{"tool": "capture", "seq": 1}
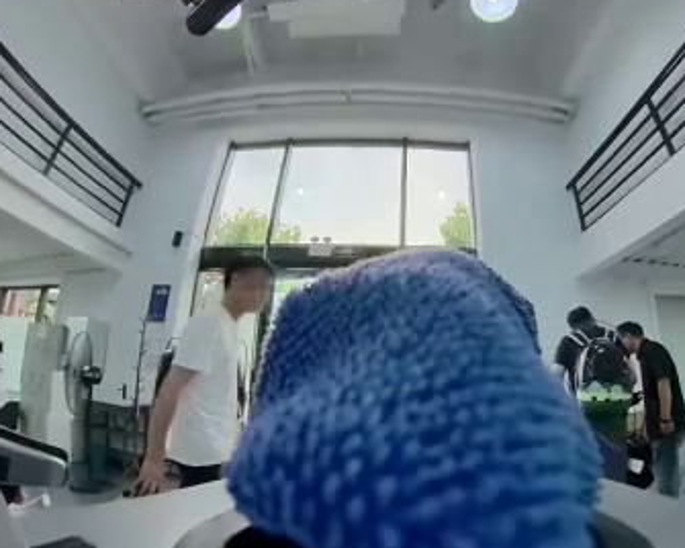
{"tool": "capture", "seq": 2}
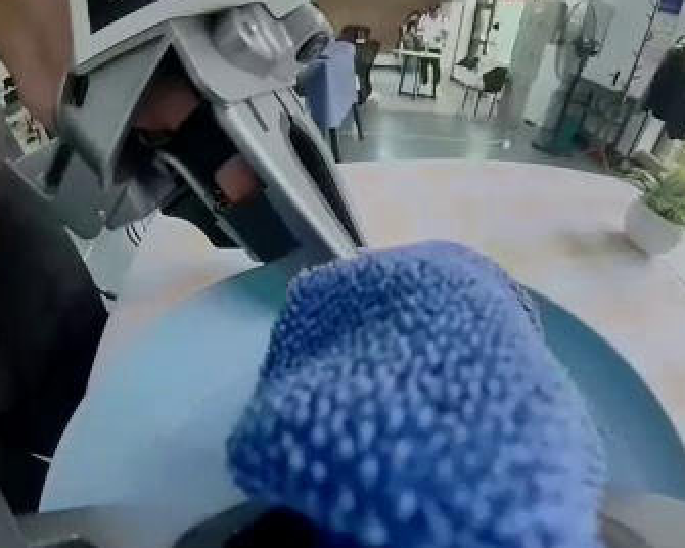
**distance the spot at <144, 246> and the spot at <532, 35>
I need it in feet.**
Approximately 15.6 ft

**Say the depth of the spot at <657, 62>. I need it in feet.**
Approximately 5.2 ft

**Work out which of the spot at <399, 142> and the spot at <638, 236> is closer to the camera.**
The spot at <638, 236>

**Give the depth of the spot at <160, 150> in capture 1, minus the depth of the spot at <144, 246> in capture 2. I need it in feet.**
13.9 ft

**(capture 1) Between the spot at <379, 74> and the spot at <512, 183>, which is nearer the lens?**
The spot at <512, 183>

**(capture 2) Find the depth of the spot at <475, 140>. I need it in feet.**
Approximately 9.3 ft

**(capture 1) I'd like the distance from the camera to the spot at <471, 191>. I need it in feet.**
Approximately 12.1 ft

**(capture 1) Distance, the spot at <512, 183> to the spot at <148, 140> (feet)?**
Approximately 17.6 ft

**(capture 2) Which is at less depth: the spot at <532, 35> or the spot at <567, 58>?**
The spot at <567, 58>

